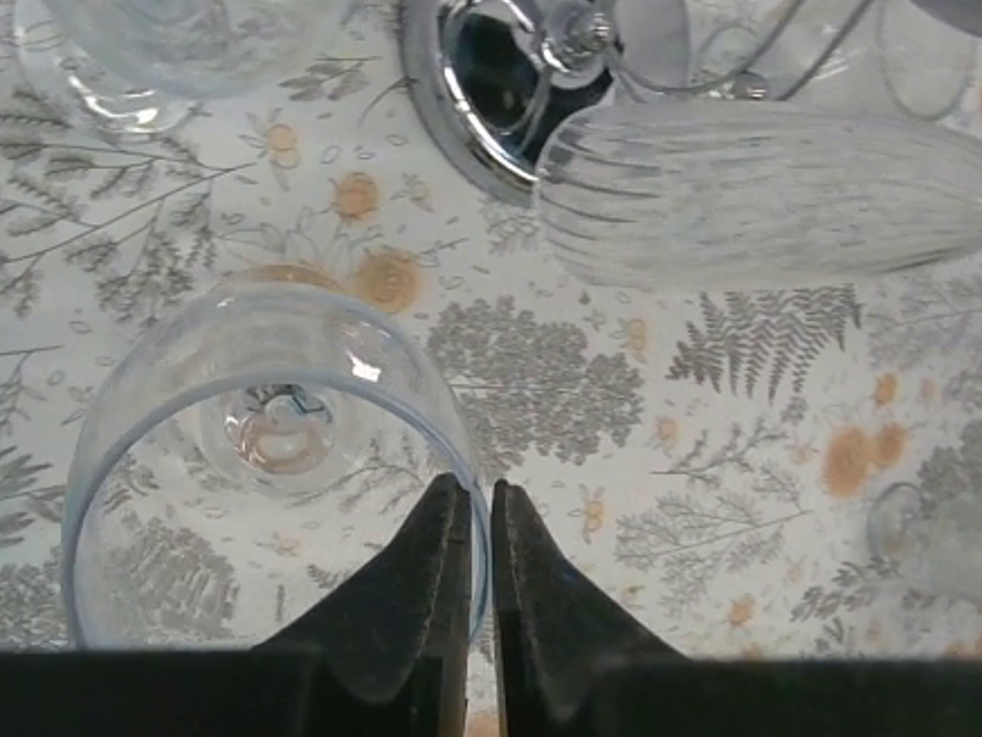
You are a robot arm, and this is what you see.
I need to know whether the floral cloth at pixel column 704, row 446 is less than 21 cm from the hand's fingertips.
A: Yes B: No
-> B: No
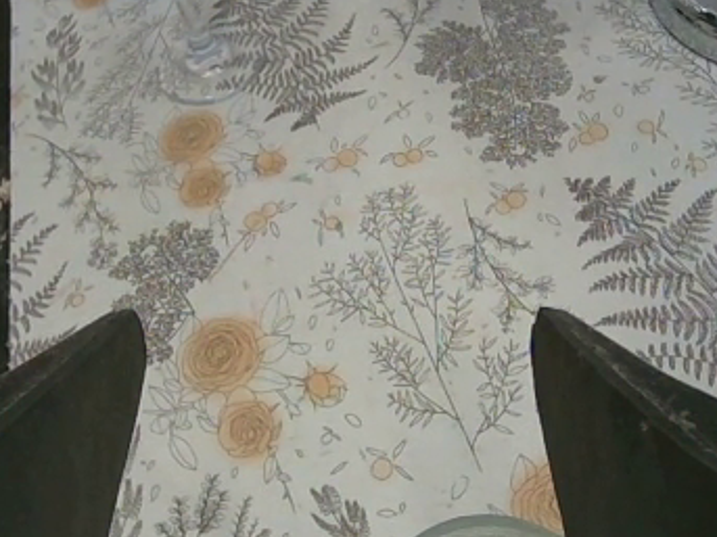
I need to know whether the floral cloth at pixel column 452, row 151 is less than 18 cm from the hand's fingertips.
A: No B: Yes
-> A: No
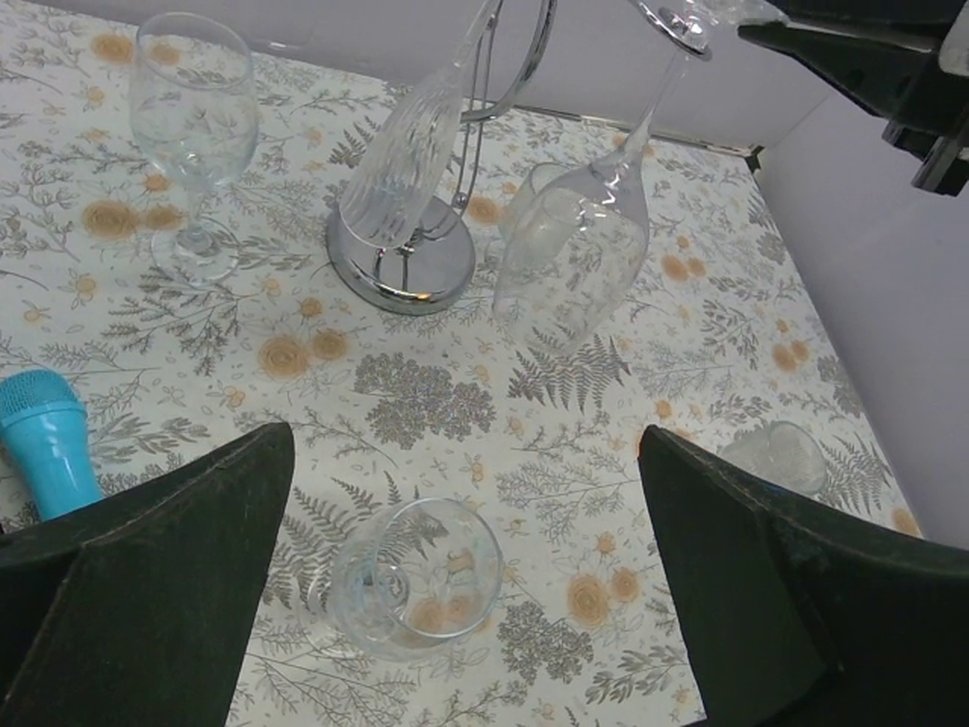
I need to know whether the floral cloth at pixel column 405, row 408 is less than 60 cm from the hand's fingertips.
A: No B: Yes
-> B: Yes
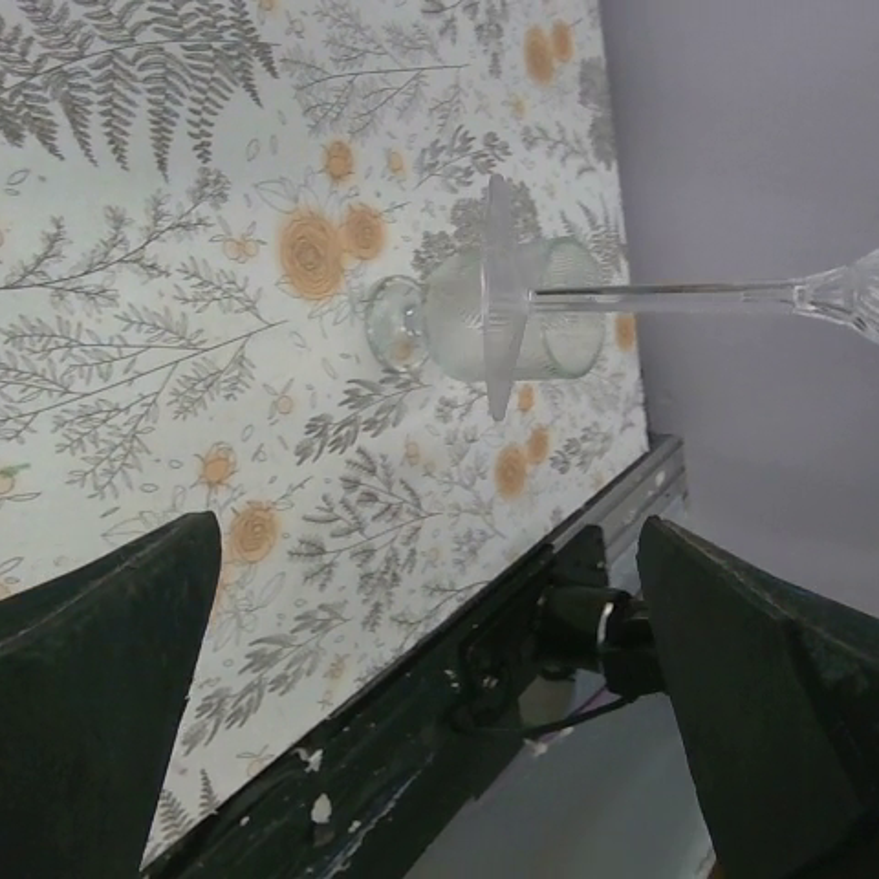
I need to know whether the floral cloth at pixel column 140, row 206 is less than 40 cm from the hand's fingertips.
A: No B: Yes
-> B: Yes
